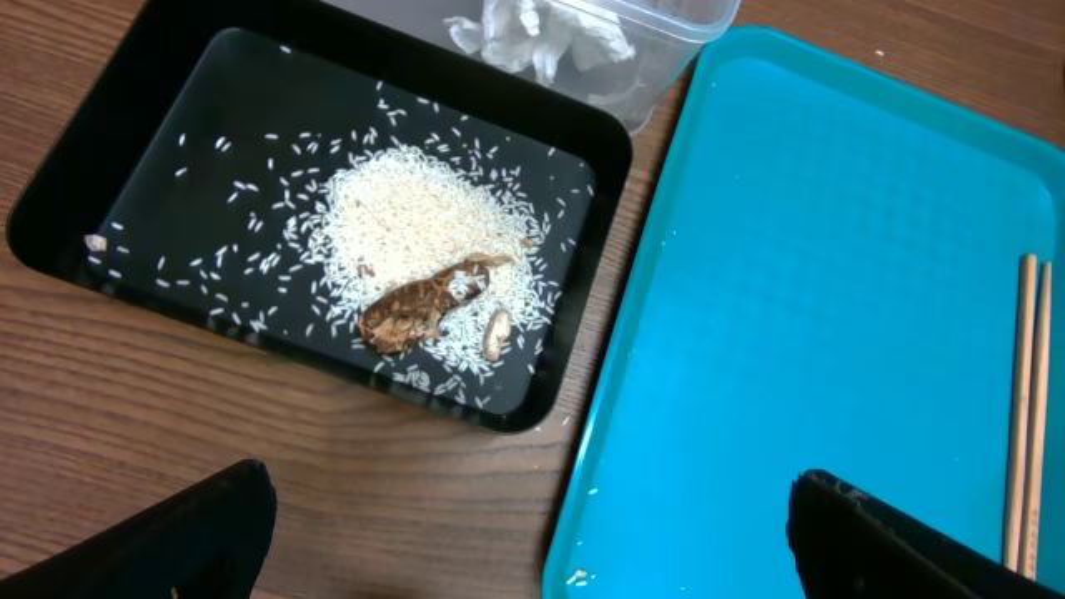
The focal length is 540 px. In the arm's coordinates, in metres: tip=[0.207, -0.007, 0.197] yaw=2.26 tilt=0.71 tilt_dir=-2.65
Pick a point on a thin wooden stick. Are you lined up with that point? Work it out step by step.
Thin wooden stick: at (1029, 265)
Going straight down, the gripper lands at: (469, 450)
Gap right in the image ≈ 0.380 m
Gap up in the image ≈ 0.123 m
Image right, in the arm's axes = (cos(yaw), sin(yaw)) = (cos(2.26), sin(2.26)) = (-0.636, 0.772)
Image up, in the arm's axes = (-sin(yaw), cos(yaw)) = (-0.772, -0.636)
Move = gap right * image right + gap up * image up = 0.380 * (-0.636, 0.772) + 0.123 * (-0.772, -0.636) = (-0.337, 0.215) m
Target = tip + move = (0.207, -0.007) + (-0.337, 0.215) = (-0.130, 0.208) m
Distance to move = sqrt((-0.337)^2 + 0.215^2) = 0.400 m
Lined up (within 0.02 m)? 0.400 >= 0.02, so no
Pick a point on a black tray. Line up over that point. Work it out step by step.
Black tray: at (242, 69)
Going straight down, the gripper lands at: (469, 450)
Gap right in the image ≈ -0.142 m
Gap up in the image ≈ 0.216 m
Image right, in the arm's axes = (cos(yaw), sin(yaw)) = (cos(2.26), sin(2.26)) = (-0.636, 0.772)
Image up, in the arm's axes = (-sin(yaw), cos(yaw)) = (-0.772, -0.636)
Move = gap right * image right + gap up * image up = -0.142 * (-0.636, 0.772) + 0.216 * (-0.772, -0.636) = (-0.076, -0.247) m
Target = tip + move = (0.207, -0.007) + (-0.076, -0.247) = (0.131, -0.254) m
Distance to move = sqrt((-0.076)^2 + (-0.247)^2) = 0.258 m
Lined up before the move (within 0.02 m)? 0.258 >= 0.02, so no
